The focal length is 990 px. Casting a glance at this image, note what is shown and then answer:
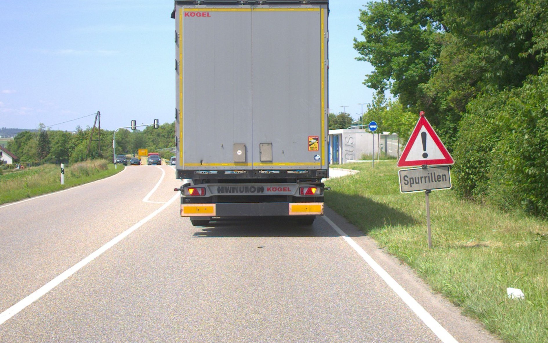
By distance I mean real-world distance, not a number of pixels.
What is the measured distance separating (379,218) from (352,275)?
755cm

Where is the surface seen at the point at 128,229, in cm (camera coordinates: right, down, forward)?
(-266, 105, 1813)

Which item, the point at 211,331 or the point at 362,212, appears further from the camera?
the point at 362,212

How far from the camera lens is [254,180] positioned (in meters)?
19.5

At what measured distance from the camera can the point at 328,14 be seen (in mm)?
15562

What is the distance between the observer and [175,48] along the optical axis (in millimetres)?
15944

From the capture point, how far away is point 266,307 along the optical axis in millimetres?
9336

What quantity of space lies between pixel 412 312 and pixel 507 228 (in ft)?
25.1

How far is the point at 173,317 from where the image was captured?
891 cm

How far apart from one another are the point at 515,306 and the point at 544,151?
8598 mm

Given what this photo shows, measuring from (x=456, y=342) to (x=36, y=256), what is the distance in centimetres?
784

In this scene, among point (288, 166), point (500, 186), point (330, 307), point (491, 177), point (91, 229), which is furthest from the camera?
point (491, 177)

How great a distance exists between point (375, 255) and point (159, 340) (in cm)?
654

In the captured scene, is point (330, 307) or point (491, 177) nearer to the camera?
point (330, 307)

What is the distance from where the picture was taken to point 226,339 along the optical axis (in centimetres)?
780

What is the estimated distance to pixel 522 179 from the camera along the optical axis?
18.5 m

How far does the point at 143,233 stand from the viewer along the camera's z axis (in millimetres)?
17330

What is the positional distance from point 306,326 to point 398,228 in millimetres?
8541

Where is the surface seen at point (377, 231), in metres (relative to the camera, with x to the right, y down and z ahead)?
(1.77, 1.01, 17.00)

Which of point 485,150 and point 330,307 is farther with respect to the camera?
point 485,150

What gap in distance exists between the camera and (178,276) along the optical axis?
1157 cm

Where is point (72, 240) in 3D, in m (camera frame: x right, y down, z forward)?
(-3.31, 1.13, 16.34)

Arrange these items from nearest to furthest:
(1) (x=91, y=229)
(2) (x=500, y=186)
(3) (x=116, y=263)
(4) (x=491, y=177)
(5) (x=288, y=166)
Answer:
(3) (x=116, y=263), (5) (x=288, y=166), (1) (x=91, y=229), (2) (x=500, y=186), (4) (x=491, y=177)
